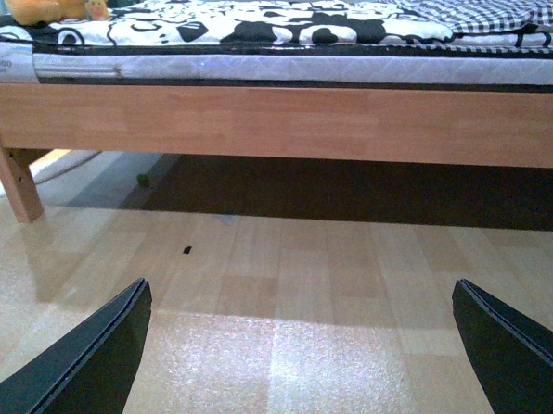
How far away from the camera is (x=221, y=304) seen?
82.5 cm

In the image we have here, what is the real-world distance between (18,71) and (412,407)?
1137mm

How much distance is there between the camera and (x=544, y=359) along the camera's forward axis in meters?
0.073

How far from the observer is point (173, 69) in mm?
873

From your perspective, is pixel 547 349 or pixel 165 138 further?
pixel 165 138

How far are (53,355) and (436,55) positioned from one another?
0.937 m

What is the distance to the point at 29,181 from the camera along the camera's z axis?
1071 millimetres

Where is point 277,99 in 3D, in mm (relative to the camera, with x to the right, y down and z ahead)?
(3, -250, 861)

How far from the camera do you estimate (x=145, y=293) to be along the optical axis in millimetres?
95

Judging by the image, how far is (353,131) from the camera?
0.883m

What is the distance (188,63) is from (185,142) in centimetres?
18.6

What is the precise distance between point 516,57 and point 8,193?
1.366 metres

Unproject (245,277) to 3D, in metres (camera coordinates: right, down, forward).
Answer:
(-0.076, 0.172, 0.899)

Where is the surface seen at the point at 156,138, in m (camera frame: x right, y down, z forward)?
(-0.302, -0.173, 0.924)

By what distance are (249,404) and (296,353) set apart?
0.455 feet

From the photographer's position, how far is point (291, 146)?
2.955 ft

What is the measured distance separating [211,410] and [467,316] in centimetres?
61.3

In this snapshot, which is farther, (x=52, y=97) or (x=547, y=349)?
(x=52, y=97)

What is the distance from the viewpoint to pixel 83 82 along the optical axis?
90.8 cm

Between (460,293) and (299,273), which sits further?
(299,273)

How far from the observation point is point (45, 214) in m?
1.131
